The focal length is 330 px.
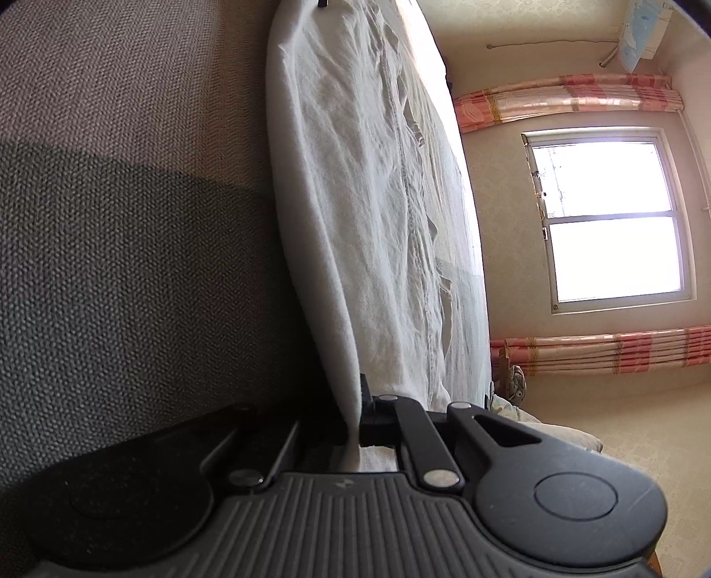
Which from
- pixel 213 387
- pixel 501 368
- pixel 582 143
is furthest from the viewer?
pixel 582 143

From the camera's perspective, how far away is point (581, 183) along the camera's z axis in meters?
2.01

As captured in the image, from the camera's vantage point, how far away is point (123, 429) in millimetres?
71

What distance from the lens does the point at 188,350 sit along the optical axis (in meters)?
0.09

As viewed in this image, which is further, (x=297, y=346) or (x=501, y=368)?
(x=501, y=368)

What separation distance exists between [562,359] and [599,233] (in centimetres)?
104.9

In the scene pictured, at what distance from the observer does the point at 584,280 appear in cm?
205.8

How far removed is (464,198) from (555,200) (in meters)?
2.10

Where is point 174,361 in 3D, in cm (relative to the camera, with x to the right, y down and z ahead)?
(-5.2, 1.7, 8.9)

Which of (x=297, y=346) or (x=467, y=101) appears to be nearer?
(x=297, y=346)

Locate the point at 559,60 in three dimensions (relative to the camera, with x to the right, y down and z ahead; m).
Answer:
(1.730, -1.968, 1.670)

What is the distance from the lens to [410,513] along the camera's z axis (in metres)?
0.05

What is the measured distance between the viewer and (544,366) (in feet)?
6.63

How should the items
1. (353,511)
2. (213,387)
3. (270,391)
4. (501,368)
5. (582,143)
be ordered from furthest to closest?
1. (582,143)
2. (501,368)
3. (270,391)
4. (213,387)
5. (353,511)

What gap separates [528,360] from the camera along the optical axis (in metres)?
2.06

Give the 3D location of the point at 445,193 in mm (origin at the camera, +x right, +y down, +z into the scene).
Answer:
(139, -154, 427)

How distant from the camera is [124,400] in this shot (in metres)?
0.07

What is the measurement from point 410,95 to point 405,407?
37.2cm

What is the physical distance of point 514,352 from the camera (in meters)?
2.10

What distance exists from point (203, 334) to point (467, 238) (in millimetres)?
606

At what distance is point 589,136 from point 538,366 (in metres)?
1.93

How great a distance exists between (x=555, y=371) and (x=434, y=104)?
2184 millimetres

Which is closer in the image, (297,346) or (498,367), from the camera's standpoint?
(297,346)
